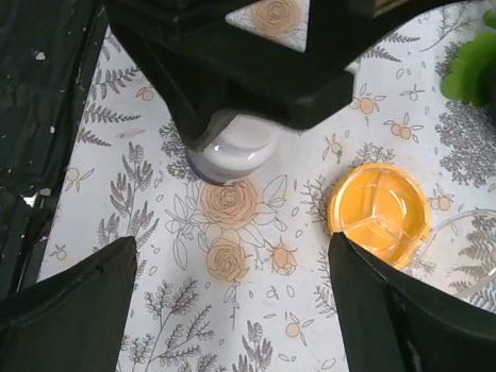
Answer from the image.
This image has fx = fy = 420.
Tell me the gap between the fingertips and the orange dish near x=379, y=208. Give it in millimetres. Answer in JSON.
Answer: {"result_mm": 182}
